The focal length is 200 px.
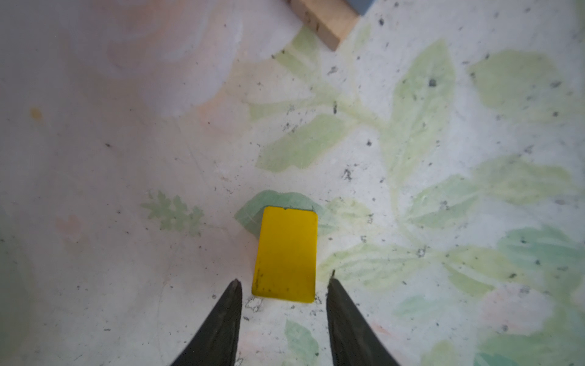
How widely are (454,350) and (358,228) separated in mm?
98

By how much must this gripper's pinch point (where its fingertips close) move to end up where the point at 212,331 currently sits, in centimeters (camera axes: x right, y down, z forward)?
(-2.3, -0.4, -2.8)

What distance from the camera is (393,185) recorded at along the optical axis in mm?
103

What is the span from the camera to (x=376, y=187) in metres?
0.104

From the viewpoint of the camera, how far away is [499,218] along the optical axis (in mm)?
104

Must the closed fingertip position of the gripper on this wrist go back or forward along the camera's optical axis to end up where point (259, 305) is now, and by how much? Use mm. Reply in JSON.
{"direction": "forward", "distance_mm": 31}

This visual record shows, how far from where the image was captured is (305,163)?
10.3cm

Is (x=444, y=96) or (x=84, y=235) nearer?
(x=444, y=96)

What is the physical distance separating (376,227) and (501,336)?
0.101 meters

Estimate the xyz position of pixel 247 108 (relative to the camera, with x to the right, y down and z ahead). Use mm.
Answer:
(-18, -30, 98)

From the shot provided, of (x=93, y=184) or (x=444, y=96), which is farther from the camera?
(x=93, y=184)

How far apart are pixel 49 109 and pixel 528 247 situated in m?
0.256

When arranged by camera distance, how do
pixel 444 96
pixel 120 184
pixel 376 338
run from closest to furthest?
pixel 376 338, pixel 444 96, pixel 120 184

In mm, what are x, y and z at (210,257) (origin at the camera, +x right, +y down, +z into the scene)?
(-44, 44, 120)

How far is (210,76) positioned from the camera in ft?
0.315

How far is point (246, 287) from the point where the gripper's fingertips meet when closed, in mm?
38

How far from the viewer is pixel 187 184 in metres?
0.110

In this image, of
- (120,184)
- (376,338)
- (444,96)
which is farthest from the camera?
(120,184)

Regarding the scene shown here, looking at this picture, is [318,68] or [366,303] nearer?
[318,68]

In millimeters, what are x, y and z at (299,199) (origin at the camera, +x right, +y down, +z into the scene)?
(7, 11, 108)

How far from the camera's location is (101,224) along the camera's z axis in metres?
0.119

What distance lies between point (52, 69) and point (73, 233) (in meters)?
0.084

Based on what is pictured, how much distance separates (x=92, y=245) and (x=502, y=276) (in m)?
0.234

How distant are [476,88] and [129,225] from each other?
187 millimetres

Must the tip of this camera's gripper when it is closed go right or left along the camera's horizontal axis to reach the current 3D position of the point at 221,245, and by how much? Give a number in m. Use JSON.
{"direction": "left", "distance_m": 0.036}

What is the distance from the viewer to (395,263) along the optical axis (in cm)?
11.3

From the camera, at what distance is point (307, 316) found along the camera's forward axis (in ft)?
0.411
